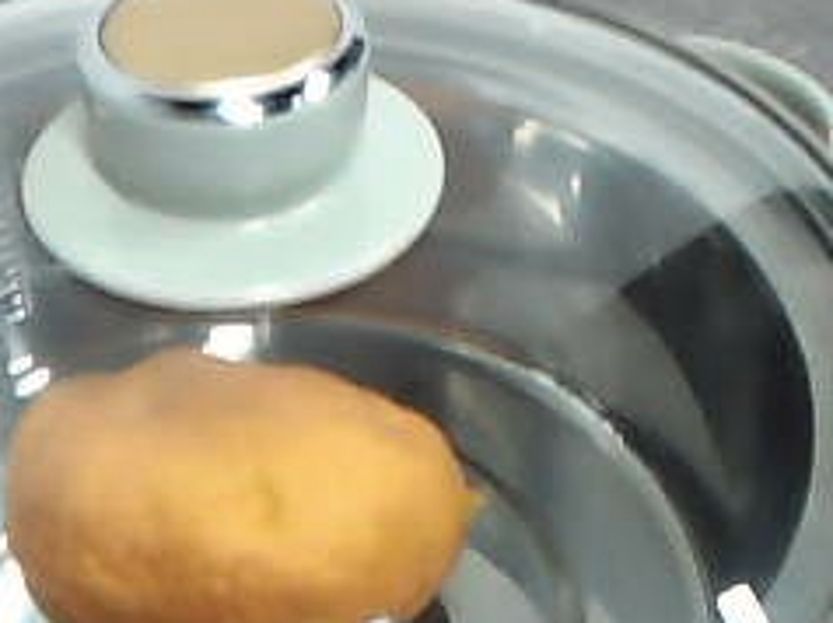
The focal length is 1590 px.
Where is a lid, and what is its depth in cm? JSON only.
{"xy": [645, 309], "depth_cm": 32.7}
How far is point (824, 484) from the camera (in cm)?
24.7
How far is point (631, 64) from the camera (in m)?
0.328
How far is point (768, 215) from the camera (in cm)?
29.8
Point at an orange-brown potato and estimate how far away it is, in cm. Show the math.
Pixel: (211, 512)
Opposite edges: (9, 489), (459, 551)
Span in the image = √((459 - 9)² + (551 - 489)²) = 454 px
Real span ≈ 7.6 cm
Depth = focal length × real span / span in the image = 1590 × 7.6 / 454 = 26.6 cm
